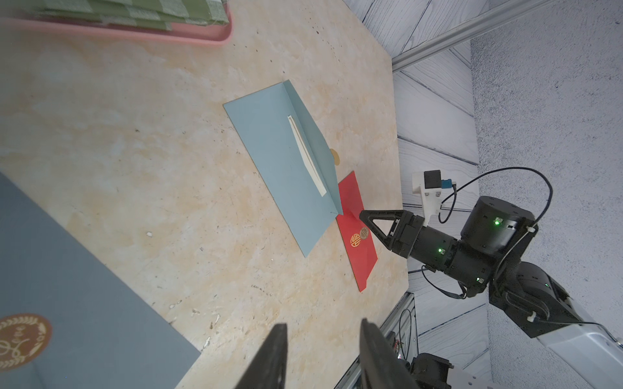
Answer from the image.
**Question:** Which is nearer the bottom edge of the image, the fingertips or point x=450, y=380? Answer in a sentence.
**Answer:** Point x=450, y=380 is nearer the bottom of the image than the fingertips.

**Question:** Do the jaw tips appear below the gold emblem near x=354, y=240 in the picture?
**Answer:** Yes.

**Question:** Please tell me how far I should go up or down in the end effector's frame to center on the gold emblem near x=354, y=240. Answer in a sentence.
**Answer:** It's 182 mm down.

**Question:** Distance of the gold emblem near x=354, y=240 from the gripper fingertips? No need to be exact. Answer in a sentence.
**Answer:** Distance is 375 mm.

